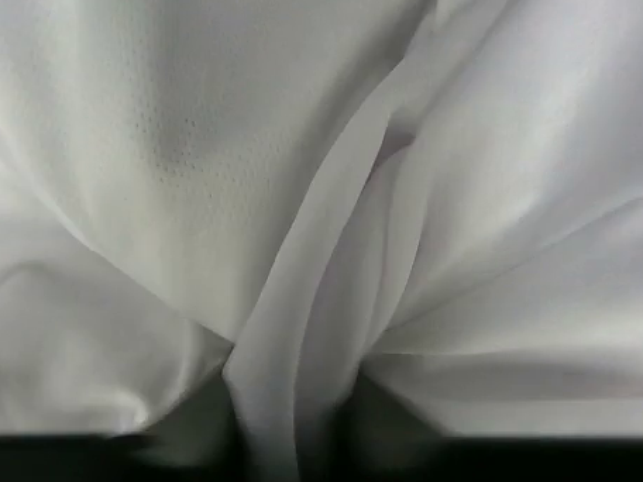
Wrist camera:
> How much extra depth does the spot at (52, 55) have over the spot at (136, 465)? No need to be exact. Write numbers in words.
eight centimetres
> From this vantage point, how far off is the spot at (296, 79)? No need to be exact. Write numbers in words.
twelve centimetres
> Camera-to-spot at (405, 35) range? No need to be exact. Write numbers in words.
eleven centimetres
